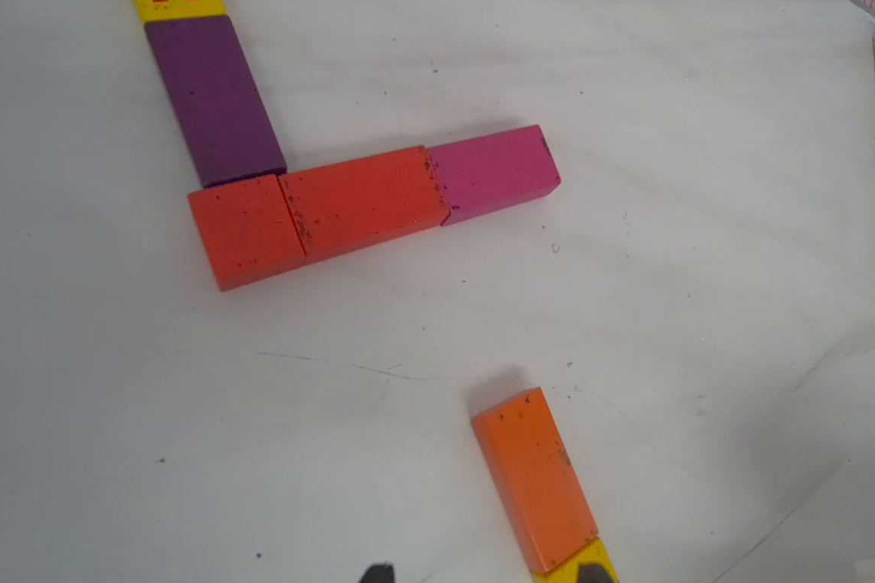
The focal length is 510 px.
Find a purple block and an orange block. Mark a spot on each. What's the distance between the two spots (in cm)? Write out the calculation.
Purple block: pixel (229, 135), depth ≈ 18.0 cm
Orange block: pixel (517, 431), depth ≈ 19.7 cm
Offset in the image plane ≈ 14.4 cm
Depth offset = 19.7 - 18.0 = 1.7 cm
Straight-line distance = √(offset in the image plane² + depth offset²) = √(14.4² + 1.7²) = 14.5 cm
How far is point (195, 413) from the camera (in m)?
0.170
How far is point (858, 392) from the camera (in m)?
0.312
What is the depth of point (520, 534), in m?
0.198
